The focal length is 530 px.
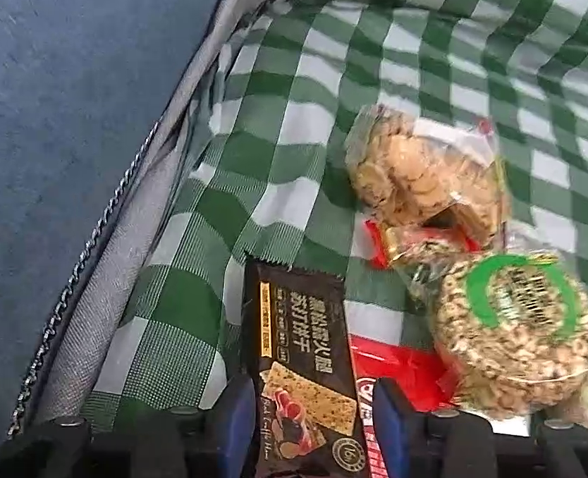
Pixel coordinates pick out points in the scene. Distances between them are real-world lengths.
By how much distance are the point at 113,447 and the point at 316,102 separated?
260 millimetres

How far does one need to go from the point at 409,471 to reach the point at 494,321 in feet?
0.45

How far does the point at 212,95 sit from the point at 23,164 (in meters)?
0.20

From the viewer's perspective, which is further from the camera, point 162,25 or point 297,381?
point 162,25

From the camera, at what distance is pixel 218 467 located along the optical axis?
90 millimetres

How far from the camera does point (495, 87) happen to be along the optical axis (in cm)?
41.4

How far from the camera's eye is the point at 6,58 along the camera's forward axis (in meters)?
0.12

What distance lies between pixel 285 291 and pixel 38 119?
0.11m

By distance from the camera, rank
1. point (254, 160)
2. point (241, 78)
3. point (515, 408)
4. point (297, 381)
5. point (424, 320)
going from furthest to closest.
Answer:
1. point (241, 78)
2. point (254, 160)
3. point (424, 320)
4. point (515, 408)
5. point (297, 381)

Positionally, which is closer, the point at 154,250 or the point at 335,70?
the point at 154,250

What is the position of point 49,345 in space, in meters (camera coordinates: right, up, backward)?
(-0.087, -0.036, -0.168)

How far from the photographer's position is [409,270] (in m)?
0.26

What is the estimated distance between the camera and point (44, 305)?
160 millimetres

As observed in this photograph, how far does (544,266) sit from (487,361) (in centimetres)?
6.5

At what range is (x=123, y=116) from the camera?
0.19 metres

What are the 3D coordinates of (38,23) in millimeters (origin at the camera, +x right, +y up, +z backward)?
(-73, 61, -127)

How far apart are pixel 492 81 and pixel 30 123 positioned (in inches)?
15.56

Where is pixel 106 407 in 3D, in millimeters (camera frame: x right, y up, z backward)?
(-64, -57, -164)

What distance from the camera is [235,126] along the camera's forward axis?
295 mm

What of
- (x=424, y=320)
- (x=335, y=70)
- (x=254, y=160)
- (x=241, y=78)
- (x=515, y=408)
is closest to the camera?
(x=515, y=408)

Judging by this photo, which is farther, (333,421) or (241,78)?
(241,78)

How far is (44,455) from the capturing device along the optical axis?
0.08m

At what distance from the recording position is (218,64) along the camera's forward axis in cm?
31.9
